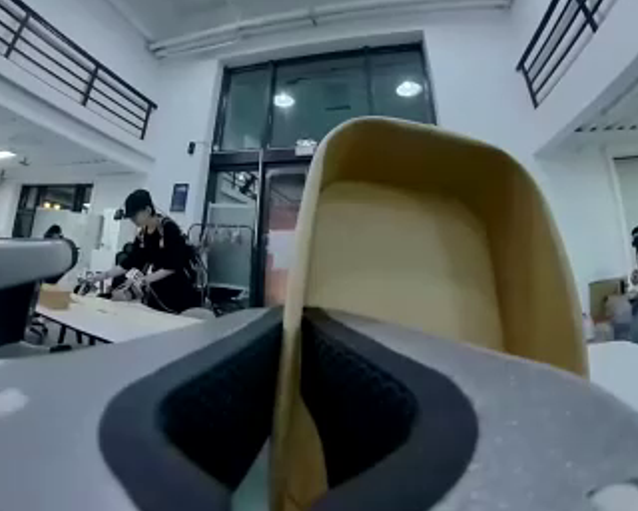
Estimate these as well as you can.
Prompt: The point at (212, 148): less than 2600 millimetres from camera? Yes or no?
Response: no

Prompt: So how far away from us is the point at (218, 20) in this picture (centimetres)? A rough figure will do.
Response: 382

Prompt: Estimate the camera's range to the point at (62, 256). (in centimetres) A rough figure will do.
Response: 18

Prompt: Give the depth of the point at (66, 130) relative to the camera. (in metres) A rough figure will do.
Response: 2.77

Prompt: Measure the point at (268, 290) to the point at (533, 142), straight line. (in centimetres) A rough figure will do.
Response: 390

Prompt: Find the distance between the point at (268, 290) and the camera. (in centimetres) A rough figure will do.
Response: 415

